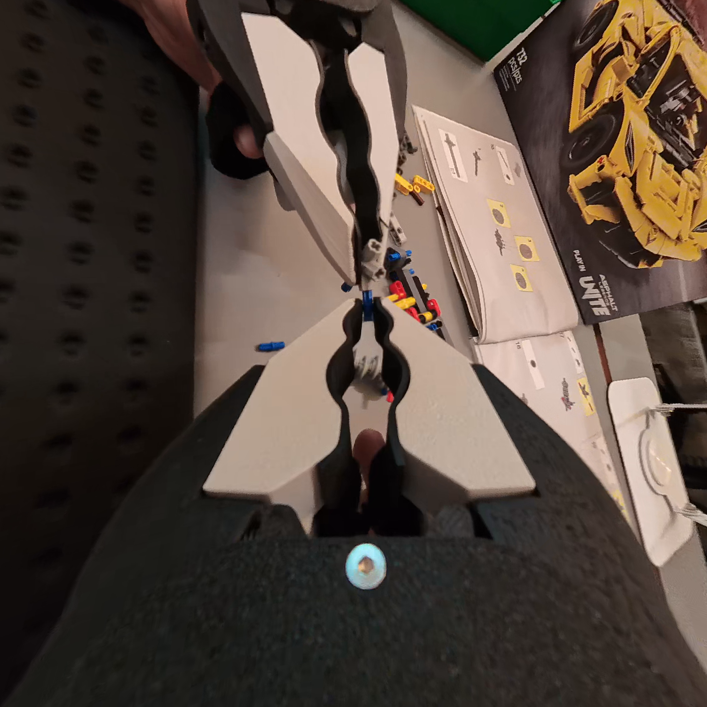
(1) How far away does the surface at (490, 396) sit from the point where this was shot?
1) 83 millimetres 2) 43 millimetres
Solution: 1
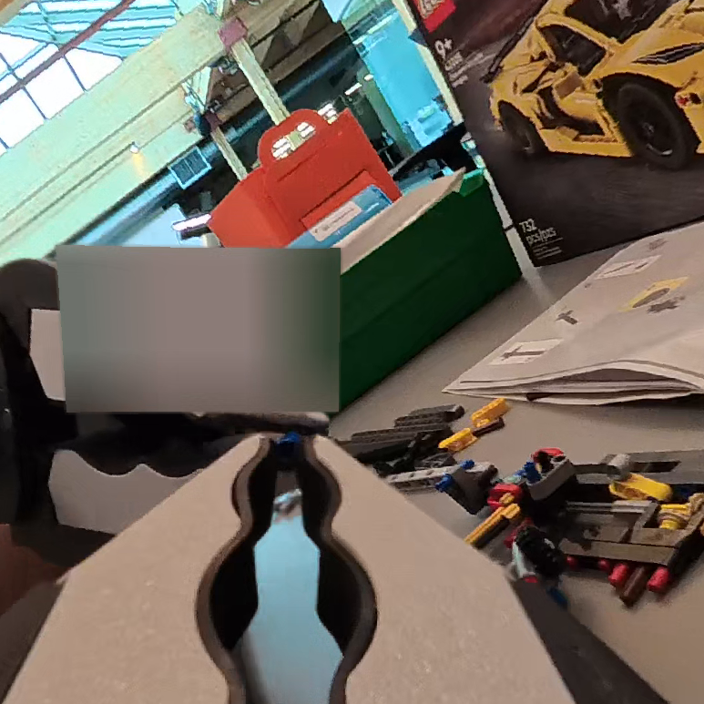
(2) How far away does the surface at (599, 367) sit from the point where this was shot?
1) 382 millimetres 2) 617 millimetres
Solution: 1
